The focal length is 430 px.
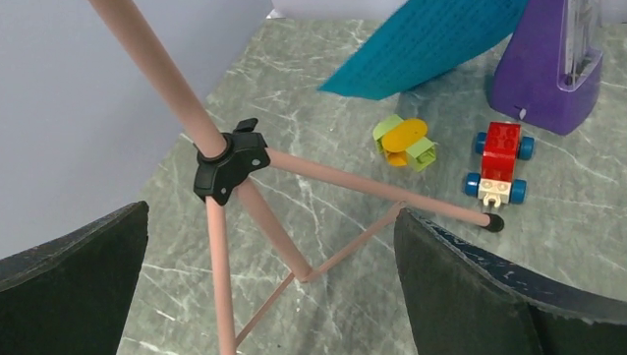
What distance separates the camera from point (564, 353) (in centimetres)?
6.1

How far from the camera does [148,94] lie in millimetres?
672

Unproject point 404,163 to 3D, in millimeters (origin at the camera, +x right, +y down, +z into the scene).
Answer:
(119, -19, 568)

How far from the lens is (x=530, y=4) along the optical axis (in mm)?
455

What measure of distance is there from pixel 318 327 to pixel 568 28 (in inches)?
16.35

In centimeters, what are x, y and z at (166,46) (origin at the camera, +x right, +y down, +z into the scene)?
(-24.6, -21.8, 68.7)

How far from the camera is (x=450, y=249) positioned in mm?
104

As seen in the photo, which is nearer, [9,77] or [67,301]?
[67,301]

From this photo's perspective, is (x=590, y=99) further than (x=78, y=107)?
No

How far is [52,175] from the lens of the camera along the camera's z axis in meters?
0.561

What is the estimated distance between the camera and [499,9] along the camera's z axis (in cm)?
47.5

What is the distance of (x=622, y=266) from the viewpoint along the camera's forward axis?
43.3 cm

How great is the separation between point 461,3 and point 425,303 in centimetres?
39.2

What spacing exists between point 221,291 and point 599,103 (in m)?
0.514

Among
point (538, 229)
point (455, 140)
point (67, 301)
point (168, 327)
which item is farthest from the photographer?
point (455, 140)

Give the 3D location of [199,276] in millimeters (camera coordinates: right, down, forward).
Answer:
(-152, 131, 554)

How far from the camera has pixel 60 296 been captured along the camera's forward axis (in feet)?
0.295

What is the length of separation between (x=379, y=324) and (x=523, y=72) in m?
0.337

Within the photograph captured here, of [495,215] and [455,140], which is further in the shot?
[455,140]

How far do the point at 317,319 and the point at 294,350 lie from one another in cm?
4.2

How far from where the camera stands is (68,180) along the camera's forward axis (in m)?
0.581

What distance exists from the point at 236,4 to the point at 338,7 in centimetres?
20.1

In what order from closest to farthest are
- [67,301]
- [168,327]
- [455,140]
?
[67,301]
[168,327]
[455,140]
